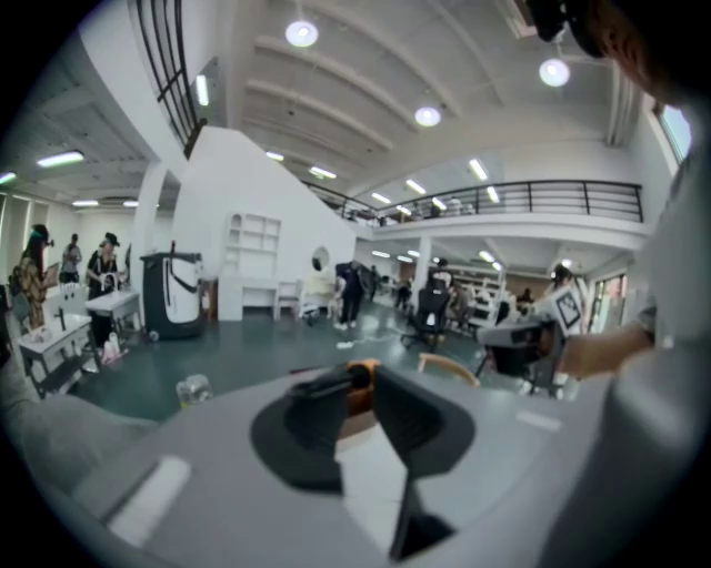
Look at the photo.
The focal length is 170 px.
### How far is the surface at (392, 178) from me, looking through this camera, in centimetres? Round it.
Approximately 565 centimetres.

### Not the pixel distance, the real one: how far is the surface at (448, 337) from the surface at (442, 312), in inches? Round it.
About 54 inches apart.

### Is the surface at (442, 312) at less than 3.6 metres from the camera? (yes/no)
yes

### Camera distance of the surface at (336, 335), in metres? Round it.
About 2.68 metres.

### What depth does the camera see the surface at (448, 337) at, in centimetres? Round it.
It's roughly 330 centimetres from the lens.

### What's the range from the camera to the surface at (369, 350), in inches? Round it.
92 inches from the camera.

